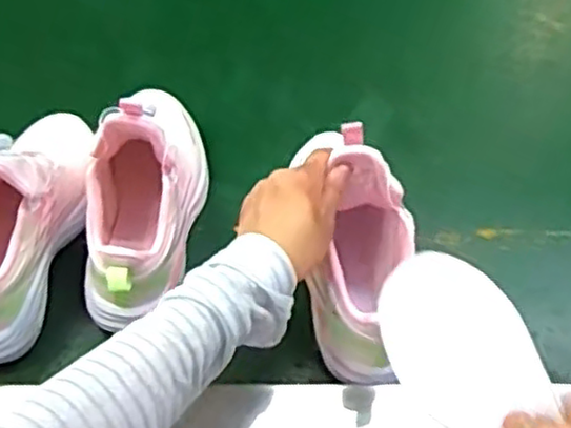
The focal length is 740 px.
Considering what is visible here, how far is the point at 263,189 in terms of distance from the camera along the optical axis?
0.56m

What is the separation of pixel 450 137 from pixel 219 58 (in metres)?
0.26

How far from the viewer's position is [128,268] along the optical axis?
56.4 centimetres

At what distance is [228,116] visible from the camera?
79.5 cm

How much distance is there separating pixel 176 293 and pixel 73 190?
0.20 metres

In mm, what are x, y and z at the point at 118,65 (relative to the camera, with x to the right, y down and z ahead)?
(-175, -152, 793)

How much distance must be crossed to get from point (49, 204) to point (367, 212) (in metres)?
0.27

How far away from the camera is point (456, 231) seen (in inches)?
28.30

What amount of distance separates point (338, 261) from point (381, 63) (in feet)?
1.12

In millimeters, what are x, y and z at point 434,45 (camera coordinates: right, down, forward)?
(168, -187, 877)

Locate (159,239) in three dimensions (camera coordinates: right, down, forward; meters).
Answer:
(-0.103, 0.022, 0.602)

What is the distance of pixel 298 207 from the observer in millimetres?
548

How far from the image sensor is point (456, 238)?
0.71 meters

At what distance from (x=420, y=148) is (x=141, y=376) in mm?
433

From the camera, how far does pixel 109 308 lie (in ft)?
2.03

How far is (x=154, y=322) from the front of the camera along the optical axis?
47.0 centimetres

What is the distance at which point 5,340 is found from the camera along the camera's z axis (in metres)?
0.59

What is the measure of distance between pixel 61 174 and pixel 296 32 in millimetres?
341
